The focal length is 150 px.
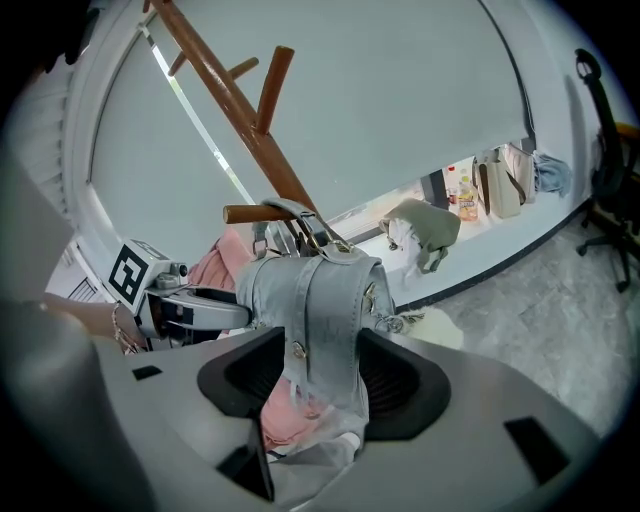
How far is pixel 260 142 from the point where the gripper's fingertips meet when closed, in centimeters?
19.3

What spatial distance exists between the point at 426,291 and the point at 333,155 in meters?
0.749

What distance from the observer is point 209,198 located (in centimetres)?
64.3

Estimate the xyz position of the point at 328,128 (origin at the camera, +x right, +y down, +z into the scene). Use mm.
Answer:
(28, -479, 472)

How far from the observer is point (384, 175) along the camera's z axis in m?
0.564

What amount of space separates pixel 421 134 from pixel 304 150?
0.483 m

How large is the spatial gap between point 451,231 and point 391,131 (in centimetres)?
45.6

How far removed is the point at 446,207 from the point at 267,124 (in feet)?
2.970

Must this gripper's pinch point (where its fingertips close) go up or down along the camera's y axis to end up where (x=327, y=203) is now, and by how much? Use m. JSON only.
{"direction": "up", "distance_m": 0.282}

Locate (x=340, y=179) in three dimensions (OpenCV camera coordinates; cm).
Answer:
(8.0, -31.4, 58.5)

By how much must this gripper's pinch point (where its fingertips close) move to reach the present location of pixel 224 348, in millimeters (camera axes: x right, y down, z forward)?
(-45, -3, -41)

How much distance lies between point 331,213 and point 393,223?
10.82 inches

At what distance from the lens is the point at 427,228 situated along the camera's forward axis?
1.623 ft

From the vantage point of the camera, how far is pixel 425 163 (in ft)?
1.689

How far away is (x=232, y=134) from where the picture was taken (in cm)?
47.7

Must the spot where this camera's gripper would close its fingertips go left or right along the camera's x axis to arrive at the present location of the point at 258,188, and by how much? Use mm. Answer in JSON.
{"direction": "left", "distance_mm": 274}

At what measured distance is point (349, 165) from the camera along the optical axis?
55.1cm

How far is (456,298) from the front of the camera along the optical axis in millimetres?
673

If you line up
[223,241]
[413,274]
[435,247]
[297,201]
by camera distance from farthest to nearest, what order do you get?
[223,241] > [413,274] > [435,247] > [297,201]

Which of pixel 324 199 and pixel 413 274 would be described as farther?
pixel 324 199

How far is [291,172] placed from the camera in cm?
16.9

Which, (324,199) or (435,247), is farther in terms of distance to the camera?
(324,199)

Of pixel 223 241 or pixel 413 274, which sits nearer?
pixel 413 274

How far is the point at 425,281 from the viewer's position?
23.98 inches

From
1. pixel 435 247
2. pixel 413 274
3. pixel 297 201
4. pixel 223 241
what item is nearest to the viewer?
pixel 297 201

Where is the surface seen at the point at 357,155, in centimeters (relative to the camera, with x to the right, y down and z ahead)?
(14.3, -39.4, 52.6)

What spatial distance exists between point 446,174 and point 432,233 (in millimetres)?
367
